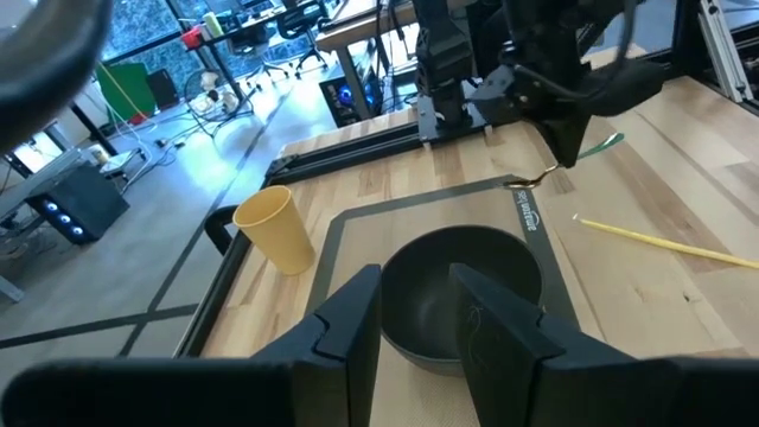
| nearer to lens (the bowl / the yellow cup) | The bowl. |
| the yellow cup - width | 6.7 cm. |
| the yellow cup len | 12.4 cm. |
